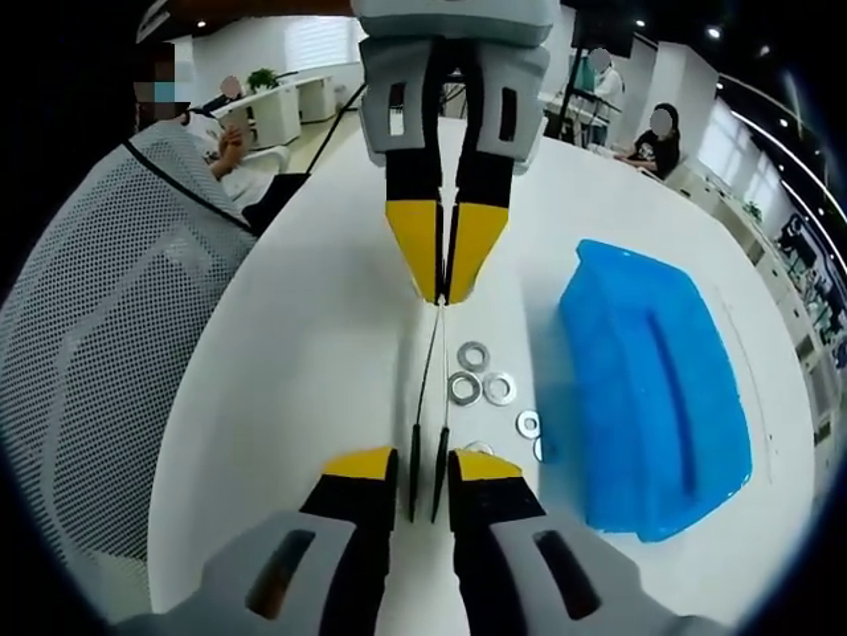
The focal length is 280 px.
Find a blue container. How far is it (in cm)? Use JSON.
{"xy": [649, 314], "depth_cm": 18.1}
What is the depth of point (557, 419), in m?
0.14
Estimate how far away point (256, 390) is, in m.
0.13
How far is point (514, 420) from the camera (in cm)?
13.5
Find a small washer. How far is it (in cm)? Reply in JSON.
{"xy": [459, 376], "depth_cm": 14.8}
